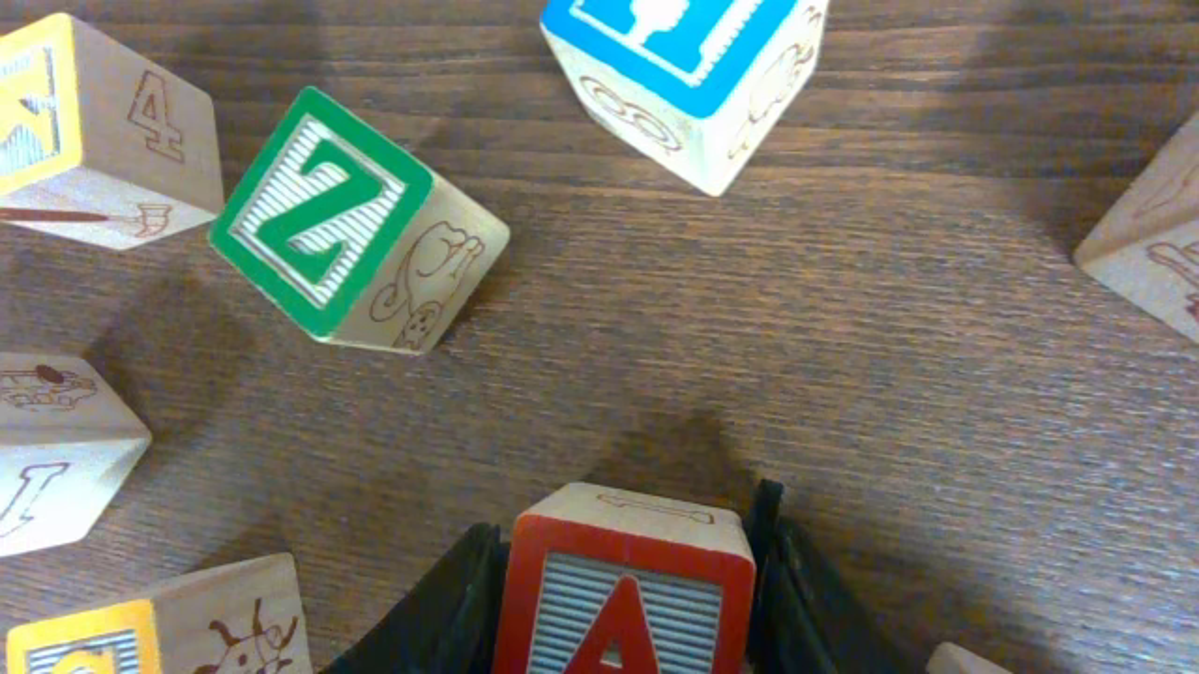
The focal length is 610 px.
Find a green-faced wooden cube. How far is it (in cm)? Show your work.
Pixel: (330, 212)
Opposite edges: (251, 167), (455, 313)
Size in the image = sqrt((455 - 251)^2 + (313 - 167)^2) = 251 px
True size: about 4.1 cm
Distance = focal length * true size / size in the image = 610 * 4.1 / 251 = 10.0 cm
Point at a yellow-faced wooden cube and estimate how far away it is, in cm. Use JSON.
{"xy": [94, 130], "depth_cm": 10.8}
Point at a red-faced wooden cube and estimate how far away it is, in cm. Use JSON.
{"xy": [628, 600], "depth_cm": 7.4}
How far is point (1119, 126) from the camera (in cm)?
9.6
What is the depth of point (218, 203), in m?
0.133
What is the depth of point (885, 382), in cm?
10.0
